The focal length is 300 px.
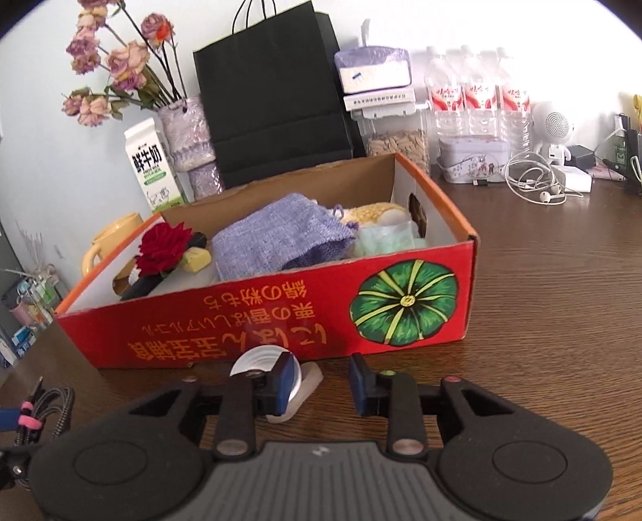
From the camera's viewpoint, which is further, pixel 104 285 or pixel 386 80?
pixel 386 80

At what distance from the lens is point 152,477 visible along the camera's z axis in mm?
41

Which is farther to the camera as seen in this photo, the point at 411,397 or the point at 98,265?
the point at 98,265

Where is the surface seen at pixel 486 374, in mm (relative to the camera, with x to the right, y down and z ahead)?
(95, 49, 148)

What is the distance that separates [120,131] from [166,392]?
3.009ft

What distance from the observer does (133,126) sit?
2.013 feet

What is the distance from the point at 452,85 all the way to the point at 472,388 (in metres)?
0.506

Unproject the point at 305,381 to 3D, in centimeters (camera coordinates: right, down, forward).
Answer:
(-1.0, 5.4, 16.8)

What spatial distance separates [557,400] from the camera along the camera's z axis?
0.118 m

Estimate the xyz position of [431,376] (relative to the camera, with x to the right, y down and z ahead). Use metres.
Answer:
(0.063, 0.050, 0.158)

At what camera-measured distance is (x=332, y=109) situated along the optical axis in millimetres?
397

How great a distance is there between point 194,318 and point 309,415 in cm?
8.9

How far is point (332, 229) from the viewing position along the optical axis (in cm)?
18.5

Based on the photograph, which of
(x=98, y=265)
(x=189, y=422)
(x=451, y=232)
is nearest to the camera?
(x=189, y=422)

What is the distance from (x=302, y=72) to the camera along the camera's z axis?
14.62 inches

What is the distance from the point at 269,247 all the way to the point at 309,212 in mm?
42

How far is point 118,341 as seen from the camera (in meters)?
0.192

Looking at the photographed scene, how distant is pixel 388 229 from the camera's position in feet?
0.626

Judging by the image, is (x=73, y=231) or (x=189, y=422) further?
(x=73, y=231)

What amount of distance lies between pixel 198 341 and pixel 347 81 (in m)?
0.385

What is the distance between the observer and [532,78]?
1.095ft

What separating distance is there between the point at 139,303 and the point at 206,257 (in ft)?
0.279

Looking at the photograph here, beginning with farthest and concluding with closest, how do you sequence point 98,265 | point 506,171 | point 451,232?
1. point 506,171
2. point 98,265
3. point 451,232
